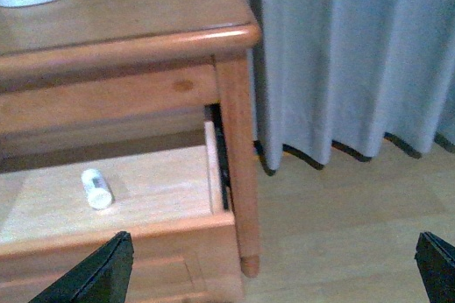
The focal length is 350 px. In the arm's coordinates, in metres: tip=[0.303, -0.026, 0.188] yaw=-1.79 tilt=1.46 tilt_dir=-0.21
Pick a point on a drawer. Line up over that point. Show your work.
Drawer: pixel (31, 226)
Where the gripper would land: below the image
Error right in the image ≈ -0.302 m
Error up in the image ≈ 0.238 m
Image right, in the arm's axes = (cos(yaw), sin(yaw)) = (cos(-1.79), sin(-1.79)) = (-0.217, -0.976)
Image up, in the arm's axes = (-sin(yaw), cos(yaw)) = (0.976, -0.217)
Move = error right * image right + error up * image up = -0.302 * (-0.217, -0.976) + 0.238 * (0.976, -0.217) = (0.298, 0.243) m
Target = tip + move = (0.303, -0.026) + (0.298, 0.243) = (0.601, 0.217) m
Distance to move = sqrt(0.298^2 + 0.243^2) = 0.385 m
Already lined up (within 0.02 m)? 0.385 >= 0.02, so no
